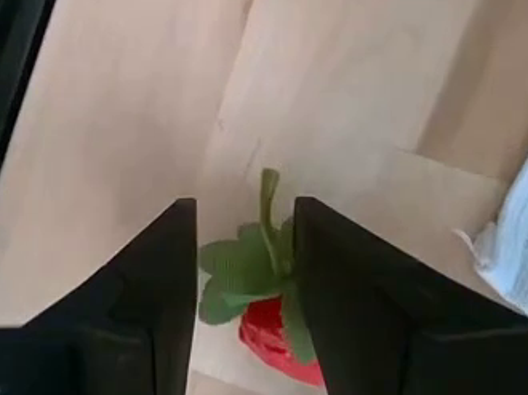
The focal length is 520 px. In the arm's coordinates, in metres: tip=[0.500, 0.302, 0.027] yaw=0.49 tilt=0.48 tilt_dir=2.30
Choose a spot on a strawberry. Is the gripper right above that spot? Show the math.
Strawberry: at (274, 322)
Where the gripper would land: (255, 214)
Gap right in the picture: about 0.004 m
Gap up in the picture: about -0.022 m
Picture right, in the arm's axes = (cos(yaw), sin(yaw)) = (cos(0.49), sin(0.49)) = (0.882, 0.471)
Picture up, in the arm's axes = (-sin(yaw), cos(yaw)) = (-0.471, 0.882)
Move = gap right * picture right + gap up * picture up = 0.004 * (0.882, 0.471) + (-0.022) * (-0.471, 0.882) = (0.014, -0.018) m
Target = tip + move = (0.500, 0.302) + (0.014, -0.018) = (0.514, 0.284) m
Distance to move = sqrt(0.014^2 + (-0.018)^2) = 0.023 m
Lined up (within 0.02 m)? 0.023 >= 0.02, so no
